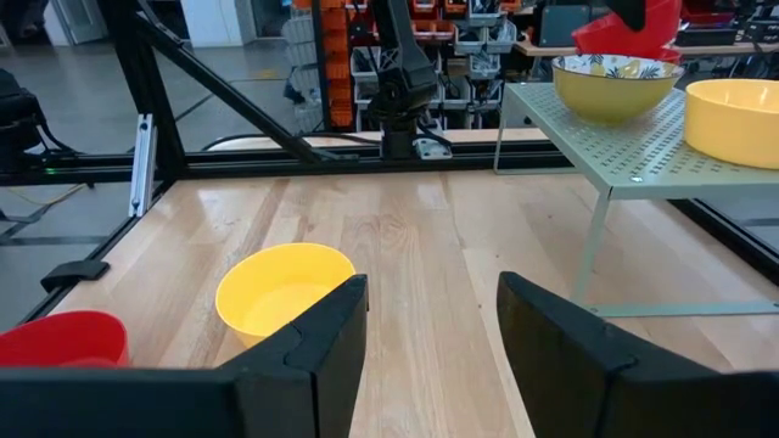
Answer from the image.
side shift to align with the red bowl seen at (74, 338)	271mm to the left
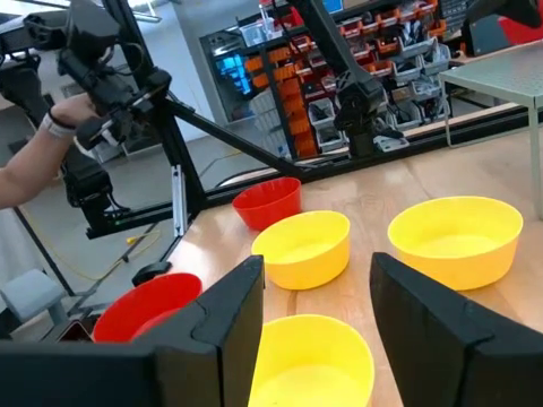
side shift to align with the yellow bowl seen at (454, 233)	184mm to the right
